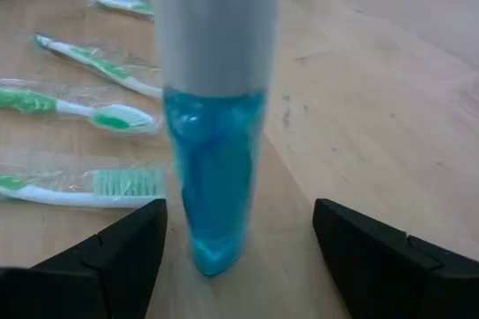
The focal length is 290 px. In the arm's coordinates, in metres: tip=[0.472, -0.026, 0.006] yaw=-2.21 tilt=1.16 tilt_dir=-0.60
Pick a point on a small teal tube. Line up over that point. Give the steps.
Small teal tube: pixel (213, 177)
Going straight down, the gripper lands at: (241, 216)
Error right in the picture ~ -0.006 m
Error up in the picture ~ -0.021 m (as if seen from straight overhead; perspective puts the point's pixel above the landing spot)
Picture right, in the arm's axes = (cos(yaw), sin(yaw)) = (cos(-2.21), sin(-2.21)) = (-0.597, -0.803)
Picture up, in the arm's axes = (-sin(yaw), cos(yaw)) = (0.803, -0.597)
Move = error right * picture right + error up * picture up = -0.006 * (-0.597, -0.803) + (-0.021) * (0.803, -0.597) = (-0.013, 0.017) m
Target = tip + move = (0.472, -0.026) + (-0.013, 0.017) = (0.459, -0.009) m
Distance to move = sqrt((-0.013)**2 + 0.017**2) = 0.021 m
Lined up before moving (within 0.02 m)? 0.021 >= 0.02, so no
